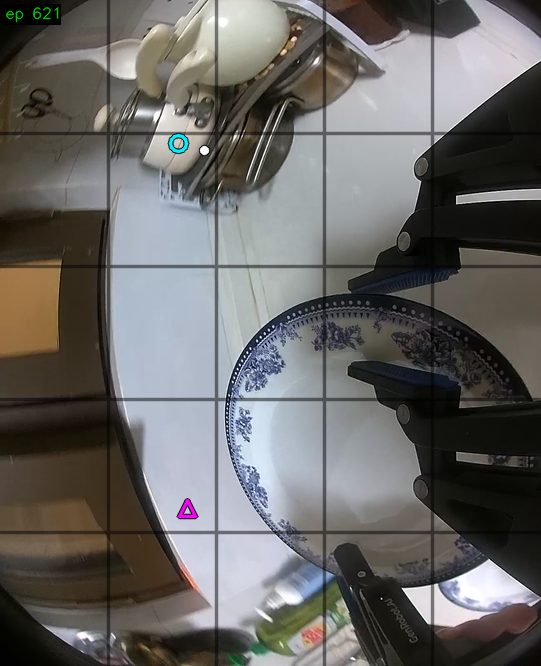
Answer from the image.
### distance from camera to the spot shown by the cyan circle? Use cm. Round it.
27

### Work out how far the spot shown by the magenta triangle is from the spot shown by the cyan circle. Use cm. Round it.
52

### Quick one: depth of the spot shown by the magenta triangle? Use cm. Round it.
28

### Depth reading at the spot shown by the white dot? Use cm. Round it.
30

